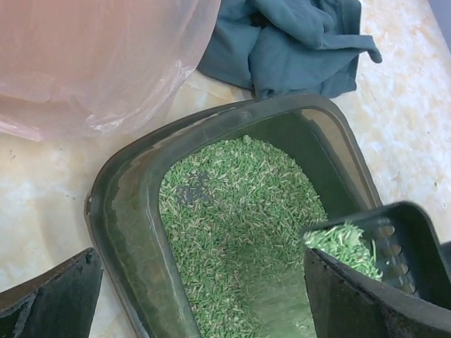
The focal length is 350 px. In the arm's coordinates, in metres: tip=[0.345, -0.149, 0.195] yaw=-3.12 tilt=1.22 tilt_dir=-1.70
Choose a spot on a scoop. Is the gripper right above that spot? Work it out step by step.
Scoop: pixel (418, 265)
Going straight down, the gripper lands at: (155, 281)
Error right in the picture ≈ 0.193 m
Error up in the picture ≈ 0.016 m
Picture right, in the arm's axes = (cos(yaw), sin(yaw)) = (cos(-3.12), sin(-3.12)) = (-1.000, -0.022)
Picture up, in the arm's axes = (-sin(yaw), cos(yaw)) = (0.022, -1.000)
Move = error right × picture right + error up × picture up = 0.193 × (-1.000, -0.022) + 0.016 × (0.022, -1.000) = (-0.193, -0.020) m
Goal = tip + move = (0.345, -0.149) + (-0.193, -0.020) = (0.152, -0.169) m
Length of the move = √((-0.193)² + (-0.020)²) = 0.194 m
Lined up (within 0.02 m)? 0.194 ≥ 0.02, so no
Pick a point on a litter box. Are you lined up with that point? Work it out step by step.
Litter box: pixel (305, 126)
Going straight down, the gripper lands at: (155, 281)
Error right in the picture ≈ 0.144 m
Error up in the picture ≈ 0.156 m
Picture right, in the arm's axes = (cos(yaw), sin(yaw)) = (cos(-3.12), sin(-3.12)) = (-1.000, -0.022)
Picture up, in the arm's axes = (-sin(yaw), cos(yaw)) = (0.022, -1.000)
Move = error right × picture right + error up × picture up = 0.144 × (-1.000, -0.022) + 0.156 × (0.022, -1.000) = (-0.141, -0.159) m
Goal = tip + move = (0.345, -0.149) + (-0.141, -0.159) = (0.204, -0.308) m
Length of the move = √((-0.141)² + (-0.159)²) = 0.213 m
Lined up (within 0.02 m)? 0.213 ≥ 0.02, so no
